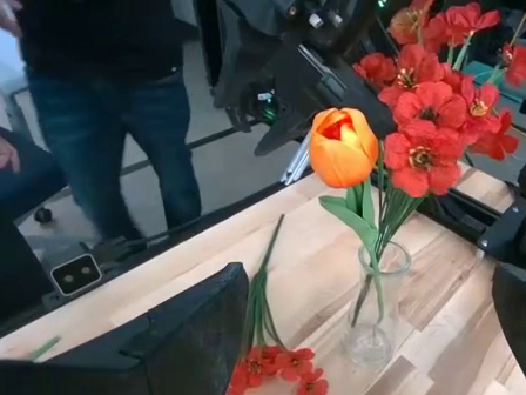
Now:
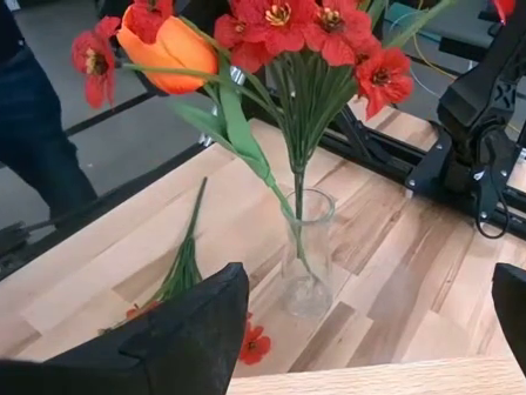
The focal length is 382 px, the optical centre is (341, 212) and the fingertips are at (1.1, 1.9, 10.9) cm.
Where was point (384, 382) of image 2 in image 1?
out of view
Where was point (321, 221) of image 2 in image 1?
[395, 273]
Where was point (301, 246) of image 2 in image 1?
[366, 292]
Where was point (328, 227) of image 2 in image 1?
[401, 280]
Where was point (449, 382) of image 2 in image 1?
out of view
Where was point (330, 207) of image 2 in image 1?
[406, 261]
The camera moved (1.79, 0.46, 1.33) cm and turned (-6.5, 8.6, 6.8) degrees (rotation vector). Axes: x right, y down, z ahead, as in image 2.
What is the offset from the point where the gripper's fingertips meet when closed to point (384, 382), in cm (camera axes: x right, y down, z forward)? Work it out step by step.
In image 1: out of view, so can't triangulate
Estimated depth ≈ 22.3 cm
Right of the camera = (x − centre x) × depth / focal length = (384 − 341) × 22.3 / 382 = 2.5 cm
Down from the camera = (y − centre y) × depth / focal length = (382 − 212) × 22.3 / 382 = 9.9 cm
Offset = (right, down, depth) − fingertips = (2.5, 9.9, 22.3) − (1.1, 1.9, 10.9) = (1.4, 8.0, 11.4) cm
Would the fingertips close on that exact spot? no
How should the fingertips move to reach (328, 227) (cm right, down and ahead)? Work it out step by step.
In image 1: (401, 280)
Lens distortion: small
Without the rotation = (401, 280) rotated by (6.5, -8.6, -6.8) degrees = (348, 231)
Shift in x = 348 − 328 = 20 px
Pixels from centre = 348 − 341 = 7 px
Depth = (focal length × move right − pixels from centre × move ahead) / shift = (382 × 1.79 − 7 × 1.33) / 20 = (683.78 − 9.31) / 20 = 674.47 / 20 = 33.7 cm
Right of the camera = (x − centre x) × depth / focal length = (328 − 341) × 33.7 / 382 = -1.1 cm
Down from the camera = (y − centre y) × depth / focal length = (227 − 212) × 33.7 / 382 = 1.3 cm
Offset = (right, down, depth) − fingertips = (-1.1, 1.3, 33.7) − (1.1, 1.9, 10.9) = (-2.2, -0.6, 22.8) cm
Would the fingertips close on that exact spot? no
